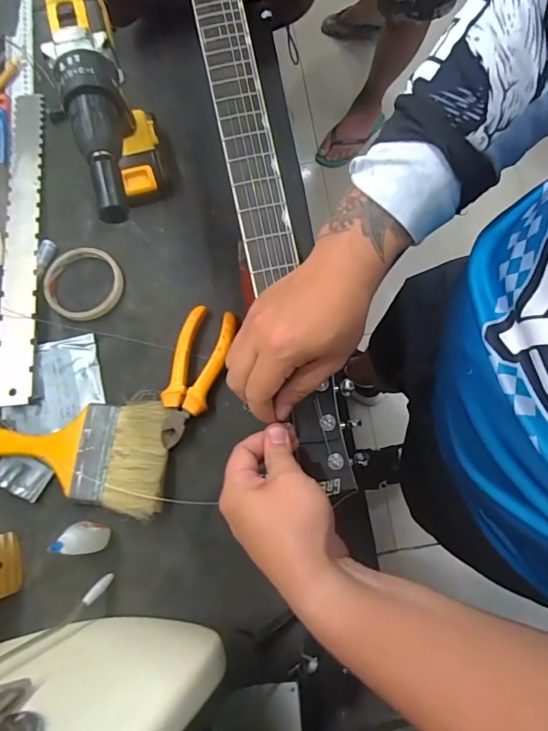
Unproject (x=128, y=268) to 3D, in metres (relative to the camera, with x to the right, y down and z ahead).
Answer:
(-0.170, -0.114, 0.512)

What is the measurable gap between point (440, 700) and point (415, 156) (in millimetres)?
307

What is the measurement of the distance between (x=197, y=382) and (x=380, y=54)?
4.065ft

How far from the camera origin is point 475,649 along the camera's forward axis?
0.740ft

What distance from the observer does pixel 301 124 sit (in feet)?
4.528

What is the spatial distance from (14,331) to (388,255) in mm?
398

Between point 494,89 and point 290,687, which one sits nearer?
point 494,89

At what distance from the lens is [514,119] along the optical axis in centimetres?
27.2

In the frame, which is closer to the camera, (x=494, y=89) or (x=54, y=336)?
(x=494, y=89)

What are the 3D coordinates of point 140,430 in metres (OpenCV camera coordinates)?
(-0.136, 0.066, 0.446)

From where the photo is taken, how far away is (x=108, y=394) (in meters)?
0.470

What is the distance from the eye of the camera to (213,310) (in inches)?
19.68

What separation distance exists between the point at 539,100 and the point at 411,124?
2.92 inches

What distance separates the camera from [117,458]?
43.8 centimetres

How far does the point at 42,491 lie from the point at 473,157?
0.477m

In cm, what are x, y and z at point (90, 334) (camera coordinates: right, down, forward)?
(-20.4, -3.4, 48.6)

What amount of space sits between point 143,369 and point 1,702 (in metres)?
0.291

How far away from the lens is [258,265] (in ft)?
1.296

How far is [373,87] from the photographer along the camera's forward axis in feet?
4.276

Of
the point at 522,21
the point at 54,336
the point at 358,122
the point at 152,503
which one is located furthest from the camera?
the point at 358,122

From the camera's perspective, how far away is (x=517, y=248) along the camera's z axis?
25.7cm

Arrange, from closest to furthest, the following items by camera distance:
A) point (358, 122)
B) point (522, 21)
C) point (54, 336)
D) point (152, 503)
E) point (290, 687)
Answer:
point (522, 21) < point (290, 687) < point (152, 503) < point (54, 336) < point (358, 122)

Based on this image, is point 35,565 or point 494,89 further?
point 35,565
